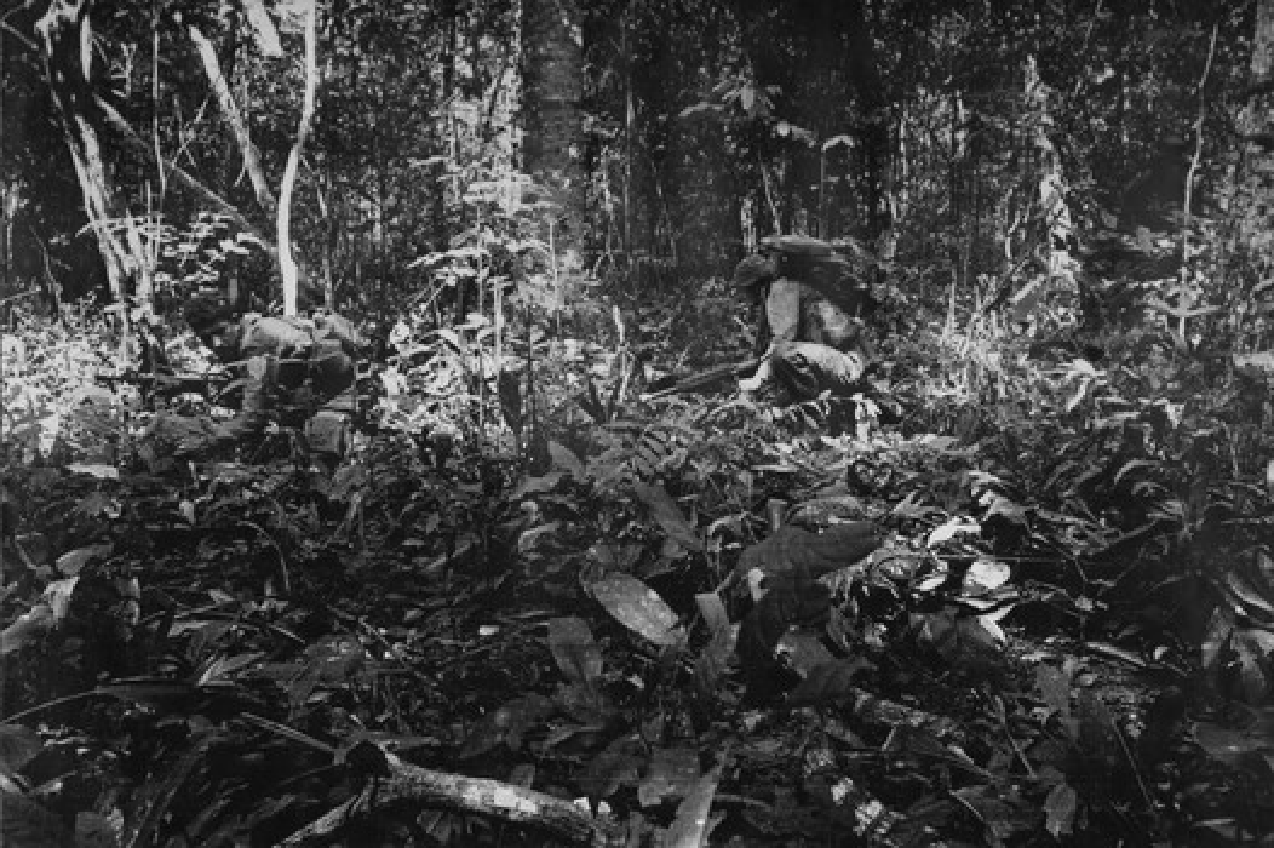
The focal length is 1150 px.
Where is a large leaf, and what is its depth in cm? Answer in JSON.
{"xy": [812, 548], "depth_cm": 270.2}
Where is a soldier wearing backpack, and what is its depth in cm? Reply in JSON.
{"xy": [274, 379], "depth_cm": 464.7}
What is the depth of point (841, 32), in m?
6.606
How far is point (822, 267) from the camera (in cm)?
634.2
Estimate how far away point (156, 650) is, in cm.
287.6
